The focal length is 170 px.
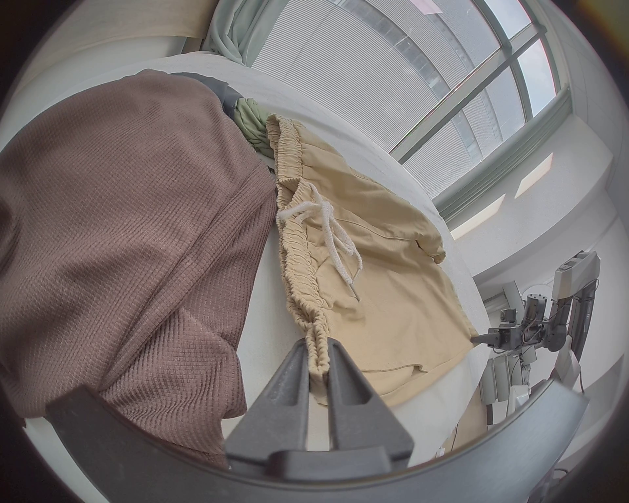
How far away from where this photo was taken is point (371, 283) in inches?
7.78

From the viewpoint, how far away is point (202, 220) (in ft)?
0.321

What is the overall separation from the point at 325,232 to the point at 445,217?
2250 mm

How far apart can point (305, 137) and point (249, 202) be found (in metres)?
0.135

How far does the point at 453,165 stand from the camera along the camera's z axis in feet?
4.124

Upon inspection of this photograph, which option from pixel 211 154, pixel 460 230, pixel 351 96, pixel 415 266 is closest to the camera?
pixel 211 154

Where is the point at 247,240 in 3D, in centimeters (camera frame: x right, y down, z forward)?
(-5.1, -0.8, 12.6)

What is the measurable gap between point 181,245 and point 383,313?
20.4 centimetres

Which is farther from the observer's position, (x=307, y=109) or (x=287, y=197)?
(x=307, y=109)

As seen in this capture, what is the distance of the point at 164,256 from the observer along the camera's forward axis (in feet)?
0.242

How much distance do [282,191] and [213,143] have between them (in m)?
0.081

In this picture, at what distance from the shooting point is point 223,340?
86mm

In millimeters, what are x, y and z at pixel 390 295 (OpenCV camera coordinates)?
(99, 57, 207)

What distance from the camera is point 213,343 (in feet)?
0.267

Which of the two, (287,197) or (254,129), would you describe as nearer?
(287,197)

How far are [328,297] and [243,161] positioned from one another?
0.474 ft

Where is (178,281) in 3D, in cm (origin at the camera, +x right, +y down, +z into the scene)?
(-7.4, 1.6, 7.7)

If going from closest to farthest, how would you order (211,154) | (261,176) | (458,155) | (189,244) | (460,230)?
(189,244), (211,154), (261,176), (458,155), (460,230)

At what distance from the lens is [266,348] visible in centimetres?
11.1

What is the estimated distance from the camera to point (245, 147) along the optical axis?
0.155 metres

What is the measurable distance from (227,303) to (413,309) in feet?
0.778

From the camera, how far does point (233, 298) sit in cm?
10.8
